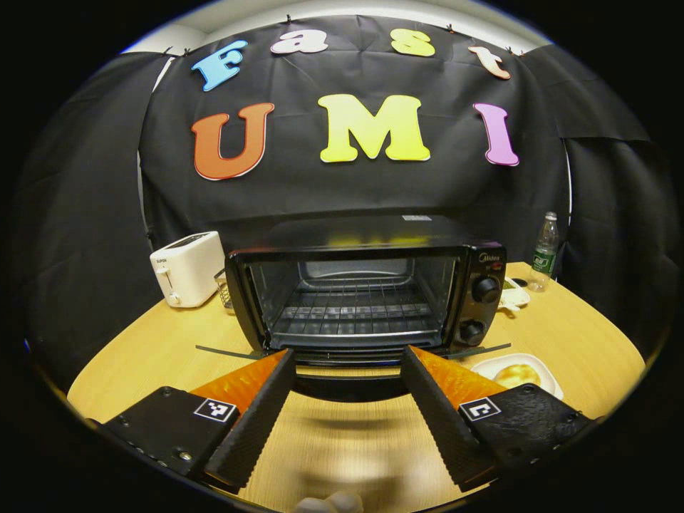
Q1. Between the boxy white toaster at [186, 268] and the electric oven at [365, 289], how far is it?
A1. 0.363 m

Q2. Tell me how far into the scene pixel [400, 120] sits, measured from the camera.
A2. 0.532 m

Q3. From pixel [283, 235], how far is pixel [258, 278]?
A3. 0.073 m

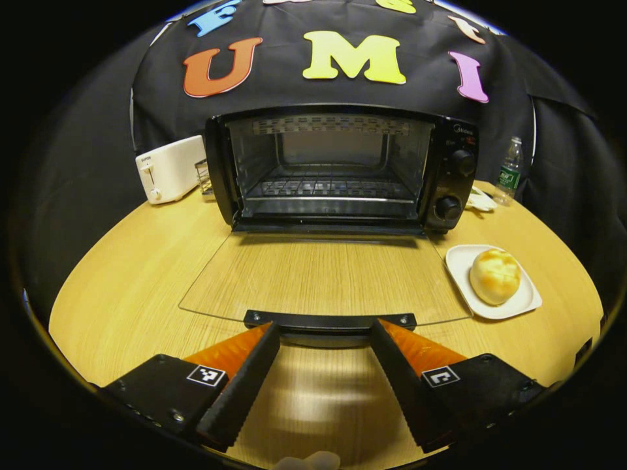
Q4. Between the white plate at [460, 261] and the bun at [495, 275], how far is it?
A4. 0.070 m

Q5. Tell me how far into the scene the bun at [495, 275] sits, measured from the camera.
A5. 0.148 m

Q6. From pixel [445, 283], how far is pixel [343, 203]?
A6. 0.168 m

